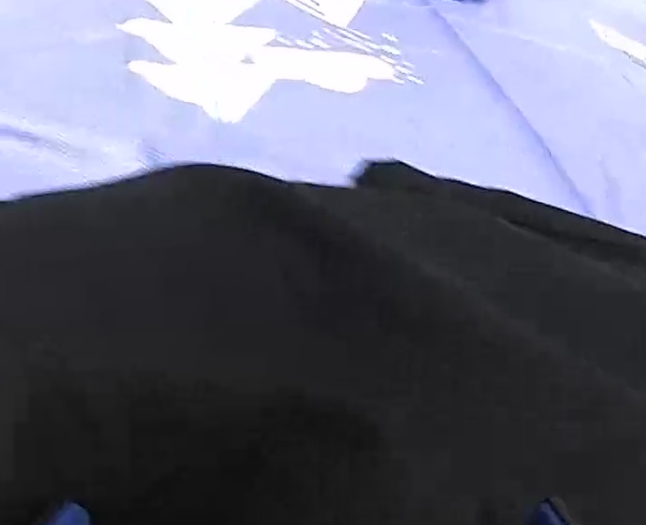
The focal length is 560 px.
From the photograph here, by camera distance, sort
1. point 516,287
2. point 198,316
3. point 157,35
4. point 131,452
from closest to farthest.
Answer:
1. point 131,452
2. point 198,316
3. point 516,287
4. point 157,35

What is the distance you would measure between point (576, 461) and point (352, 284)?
0.094m

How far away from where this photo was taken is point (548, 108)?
393mm

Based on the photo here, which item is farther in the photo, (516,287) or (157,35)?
(157,35)

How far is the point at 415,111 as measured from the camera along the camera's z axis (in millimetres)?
330

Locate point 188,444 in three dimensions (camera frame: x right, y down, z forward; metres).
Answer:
(-0.034, 0.046, 0.134)

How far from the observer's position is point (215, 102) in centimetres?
28.4

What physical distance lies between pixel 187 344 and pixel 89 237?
47mm

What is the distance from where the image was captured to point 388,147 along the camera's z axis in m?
0.294

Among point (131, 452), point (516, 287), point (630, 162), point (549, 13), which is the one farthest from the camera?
point (549, 13)

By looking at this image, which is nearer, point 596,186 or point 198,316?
point 198,316

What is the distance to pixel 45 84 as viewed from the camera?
0.857ft

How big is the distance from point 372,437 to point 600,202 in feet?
0.819

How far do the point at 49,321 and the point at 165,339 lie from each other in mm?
33

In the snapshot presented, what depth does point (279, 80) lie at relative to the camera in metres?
0.315

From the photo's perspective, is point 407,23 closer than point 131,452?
No

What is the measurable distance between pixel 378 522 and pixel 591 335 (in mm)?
120

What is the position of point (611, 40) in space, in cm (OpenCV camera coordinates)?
(35.4, -28.7, 59.4)

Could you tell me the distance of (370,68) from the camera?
35.4cm

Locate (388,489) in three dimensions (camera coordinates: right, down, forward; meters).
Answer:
(0.018, 0.061, 0.142)

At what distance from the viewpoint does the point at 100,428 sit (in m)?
0.127

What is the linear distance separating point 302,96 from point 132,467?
0.770ft

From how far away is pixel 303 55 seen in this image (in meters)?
0.343
